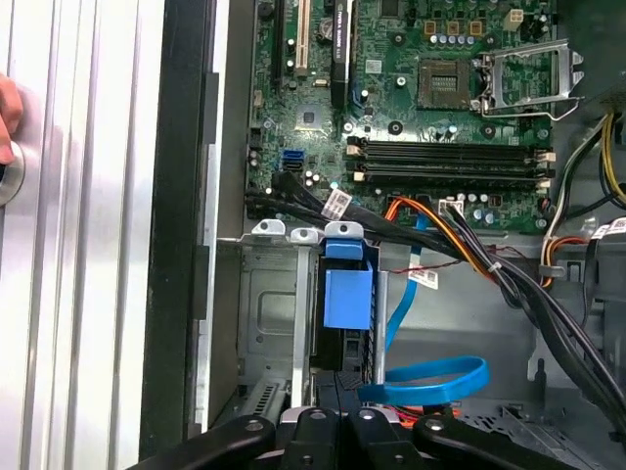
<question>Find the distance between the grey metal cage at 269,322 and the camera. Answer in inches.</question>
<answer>13.0</answer>
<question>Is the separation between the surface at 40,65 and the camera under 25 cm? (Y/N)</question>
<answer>N</answer>
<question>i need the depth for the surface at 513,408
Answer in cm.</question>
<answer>31.6</answer>
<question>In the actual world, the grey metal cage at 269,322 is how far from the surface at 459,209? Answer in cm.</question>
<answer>17.7</answer>
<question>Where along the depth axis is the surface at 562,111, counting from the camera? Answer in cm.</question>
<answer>30.1</answer>
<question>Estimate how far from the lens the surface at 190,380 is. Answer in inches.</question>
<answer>6.4</answer>
